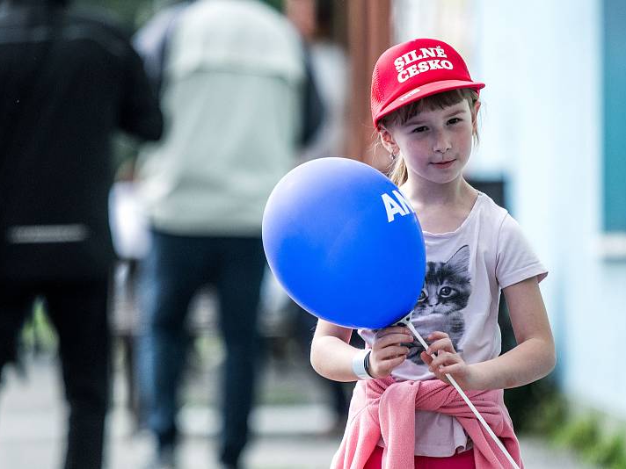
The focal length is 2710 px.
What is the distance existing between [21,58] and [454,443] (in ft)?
14.4

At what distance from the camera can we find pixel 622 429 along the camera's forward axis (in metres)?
12.0

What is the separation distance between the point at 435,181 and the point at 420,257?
10.3 inches

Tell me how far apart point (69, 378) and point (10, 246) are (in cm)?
58

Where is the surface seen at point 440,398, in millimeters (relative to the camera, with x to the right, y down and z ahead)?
(241, 308, 5097)

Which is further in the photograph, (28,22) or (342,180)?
(28,22)

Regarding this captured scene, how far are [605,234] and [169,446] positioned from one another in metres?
2.47

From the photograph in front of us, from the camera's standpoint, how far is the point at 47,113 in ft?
30.5

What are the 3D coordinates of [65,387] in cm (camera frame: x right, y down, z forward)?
(-88, 54, 959)

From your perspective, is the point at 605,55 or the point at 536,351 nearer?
the point at 536,351

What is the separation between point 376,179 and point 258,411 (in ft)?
38.4

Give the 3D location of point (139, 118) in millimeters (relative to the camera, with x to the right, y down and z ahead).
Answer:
(-642, -431, 10016)

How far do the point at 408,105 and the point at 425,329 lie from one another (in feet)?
1.43

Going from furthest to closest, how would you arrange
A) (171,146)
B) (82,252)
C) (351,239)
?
(171,146) > (82,252) > (351,239)

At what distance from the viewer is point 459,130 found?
16.5 ft

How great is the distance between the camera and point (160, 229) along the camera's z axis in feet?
37.4

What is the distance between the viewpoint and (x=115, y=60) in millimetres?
9571

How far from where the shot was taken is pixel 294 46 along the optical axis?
12094mm

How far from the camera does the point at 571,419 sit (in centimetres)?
1345

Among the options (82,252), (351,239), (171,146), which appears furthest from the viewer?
(171,146)

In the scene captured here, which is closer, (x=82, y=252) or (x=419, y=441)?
(x=419, y=441)

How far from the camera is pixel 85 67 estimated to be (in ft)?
30.8

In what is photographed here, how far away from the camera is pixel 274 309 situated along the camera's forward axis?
71.5 ft
